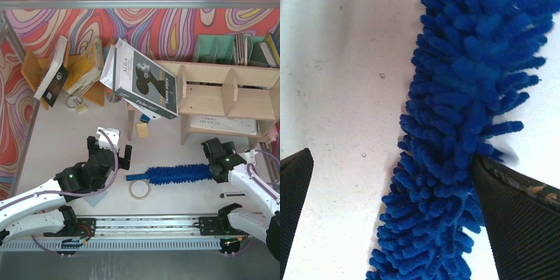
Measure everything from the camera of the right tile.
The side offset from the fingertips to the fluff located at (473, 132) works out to 4.9 cm right.
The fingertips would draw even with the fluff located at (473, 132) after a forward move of 1.5 cm.
